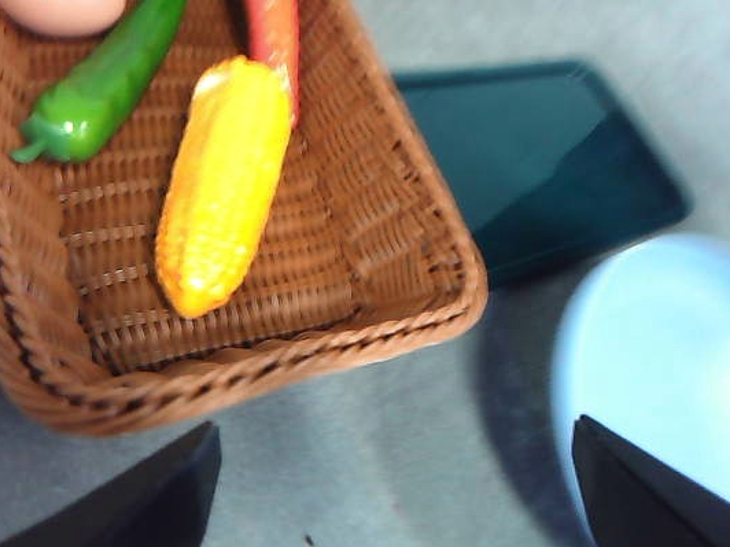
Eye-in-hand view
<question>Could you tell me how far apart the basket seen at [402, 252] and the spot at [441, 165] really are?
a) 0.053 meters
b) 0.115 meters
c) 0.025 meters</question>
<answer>b</answer>
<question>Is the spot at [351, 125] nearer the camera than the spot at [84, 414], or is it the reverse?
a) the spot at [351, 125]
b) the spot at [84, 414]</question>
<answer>b</answer>
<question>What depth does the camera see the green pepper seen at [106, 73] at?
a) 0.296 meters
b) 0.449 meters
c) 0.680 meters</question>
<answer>a</answer>
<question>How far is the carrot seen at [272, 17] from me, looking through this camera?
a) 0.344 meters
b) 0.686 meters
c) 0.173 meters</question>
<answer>a</answer>
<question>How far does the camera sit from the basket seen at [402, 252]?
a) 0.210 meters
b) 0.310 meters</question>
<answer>b</answer>
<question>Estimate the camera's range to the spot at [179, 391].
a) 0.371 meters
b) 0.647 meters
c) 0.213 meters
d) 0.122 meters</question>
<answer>c</answer>
